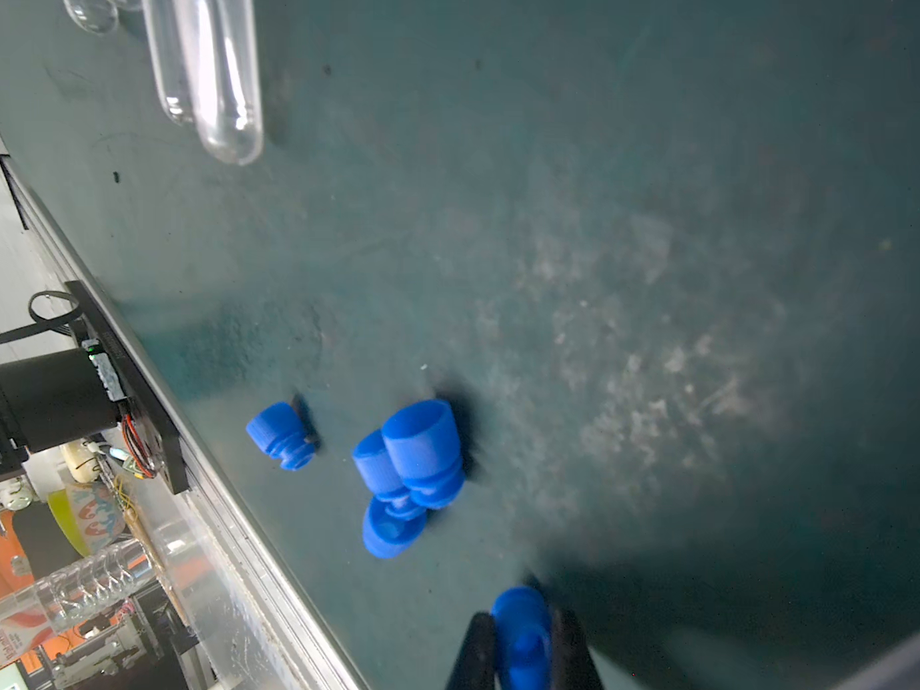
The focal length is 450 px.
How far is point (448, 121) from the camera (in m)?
0.081
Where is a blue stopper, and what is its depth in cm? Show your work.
Position in the image: (521, 615)
Opposite edges: (496, 654), (550, 650)
Size in the image = sqrt((550 - 496)^2 + (654 - 650)^2) = 54 px
Physical size ≈ 1.1 cm
Depth = focal length * physical size / size in the image = 450 * 1.1 / 54 = 9.2 cm
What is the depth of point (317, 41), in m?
0.096
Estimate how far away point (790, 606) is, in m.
0.068
